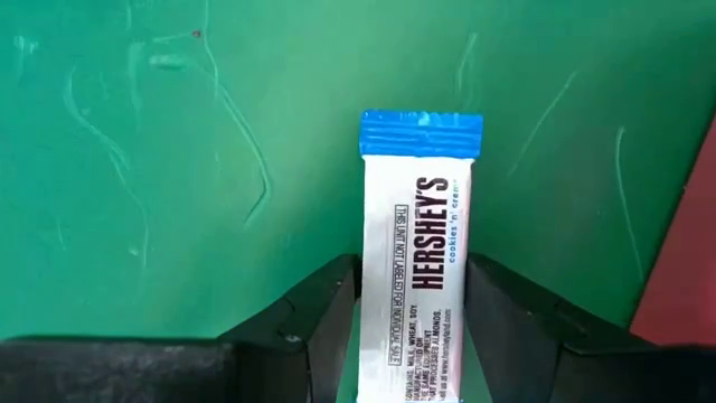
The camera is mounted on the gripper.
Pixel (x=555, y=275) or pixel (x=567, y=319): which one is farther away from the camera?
Pixel (x=555, y=275).

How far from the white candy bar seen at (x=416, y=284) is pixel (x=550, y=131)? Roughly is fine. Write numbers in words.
Six centimetres.

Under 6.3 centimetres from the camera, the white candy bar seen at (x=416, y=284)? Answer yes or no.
No.

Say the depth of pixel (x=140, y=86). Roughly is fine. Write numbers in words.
Ten centimetres.

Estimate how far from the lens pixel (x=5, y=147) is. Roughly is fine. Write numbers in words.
Ten centimetres.

